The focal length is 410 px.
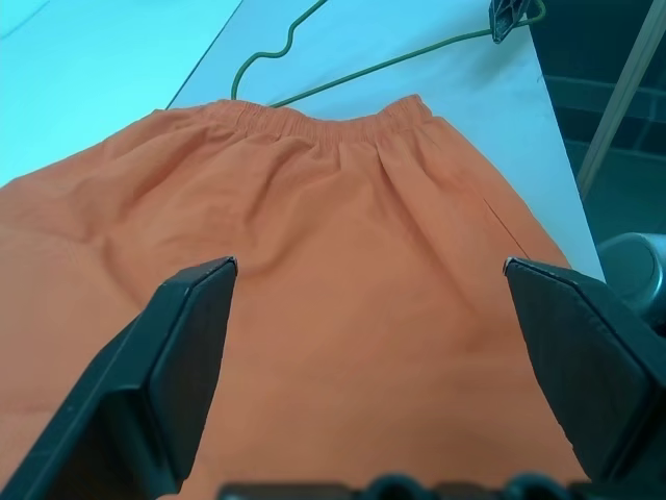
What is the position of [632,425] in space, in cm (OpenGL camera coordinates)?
(4.6, -2.7, -6.2)

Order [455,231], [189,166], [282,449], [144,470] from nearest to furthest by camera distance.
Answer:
[144,470]
[282,449]
[455,231]
[189,166]

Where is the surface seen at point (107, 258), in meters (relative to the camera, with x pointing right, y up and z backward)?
(-0.152, -0.005, -0.276)

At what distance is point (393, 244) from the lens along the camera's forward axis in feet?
0.840

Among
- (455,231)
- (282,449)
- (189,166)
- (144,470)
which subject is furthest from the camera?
(189,166)

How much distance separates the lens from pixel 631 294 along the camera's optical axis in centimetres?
36.3

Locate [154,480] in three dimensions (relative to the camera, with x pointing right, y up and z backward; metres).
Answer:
(-0.029, -0.038, -0.067)

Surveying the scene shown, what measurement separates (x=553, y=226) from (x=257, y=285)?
19.3 centimetres

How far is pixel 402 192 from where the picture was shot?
0.277 m

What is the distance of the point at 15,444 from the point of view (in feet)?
0.666

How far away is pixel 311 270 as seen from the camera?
255mm

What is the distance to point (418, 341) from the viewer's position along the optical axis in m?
0.214

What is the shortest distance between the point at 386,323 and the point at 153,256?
0.161 m

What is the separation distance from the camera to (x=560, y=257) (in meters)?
0.223

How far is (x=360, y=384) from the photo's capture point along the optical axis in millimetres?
203

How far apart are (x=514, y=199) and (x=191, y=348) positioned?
232mm

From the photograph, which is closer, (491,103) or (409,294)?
(409,294)

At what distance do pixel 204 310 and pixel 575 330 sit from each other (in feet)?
0.232

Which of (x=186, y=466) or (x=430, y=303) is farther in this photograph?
(x=430, y=303)

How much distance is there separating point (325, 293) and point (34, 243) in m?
0.214

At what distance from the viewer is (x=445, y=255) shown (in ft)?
0.784

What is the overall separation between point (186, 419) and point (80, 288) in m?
0.234
